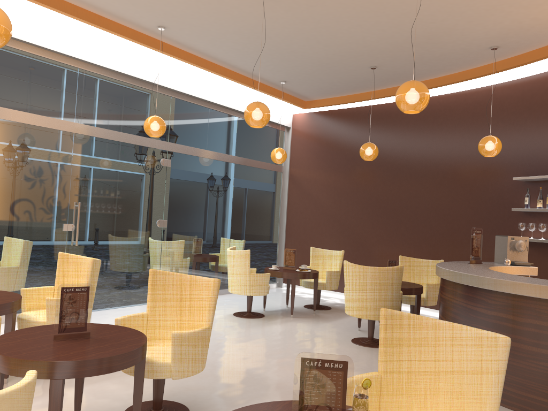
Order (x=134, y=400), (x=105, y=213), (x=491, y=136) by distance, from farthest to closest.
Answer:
(x=105, y=213)
(x=491, y=136)
(x=134, y=400)

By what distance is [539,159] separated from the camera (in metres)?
6.77

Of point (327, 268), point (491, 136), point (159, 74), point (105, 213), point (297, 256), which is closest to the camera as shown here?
point (491, 136)

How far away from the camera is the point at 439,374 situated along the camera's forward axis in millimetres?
2500

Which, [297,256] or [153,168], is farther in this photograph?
[297,256]

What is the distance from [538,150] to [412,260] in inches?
95.2

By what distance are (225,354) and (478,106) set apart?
5630 mm

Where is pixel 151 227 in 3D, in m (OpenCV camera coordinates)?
(-1.96, 0.36, 7.59)

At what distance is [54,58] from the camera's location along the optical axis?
246 inches

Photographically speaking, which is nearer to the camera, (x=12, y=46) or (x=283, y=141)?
(x=12, y=46)

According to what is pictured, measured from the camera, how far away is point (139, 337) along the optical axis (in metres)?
3.01

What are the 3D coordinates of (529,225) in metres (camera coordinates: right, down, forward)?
(3.58, 0.27, 6.65)

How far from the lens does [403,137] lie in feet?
28.6

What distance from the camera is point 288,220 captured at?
1032 cm

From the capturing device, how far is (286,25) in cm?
617

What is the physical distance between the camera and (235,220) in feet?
30.1

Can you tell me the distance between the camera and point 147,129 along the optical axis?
20.7 ft

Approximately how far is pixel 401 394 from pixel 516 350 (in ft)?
5.54

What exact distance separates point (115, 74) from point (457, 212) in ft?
19.1

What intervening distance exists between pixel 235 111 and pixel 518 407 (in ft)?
22.6

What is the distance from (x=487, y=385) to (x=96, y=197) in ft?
19.3

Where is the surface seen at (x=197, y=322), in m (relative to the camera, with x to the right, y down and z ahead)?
(-0.60, 0.92, 3.72)

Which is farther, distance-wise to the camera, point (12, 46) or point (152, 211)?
point (152, 211)
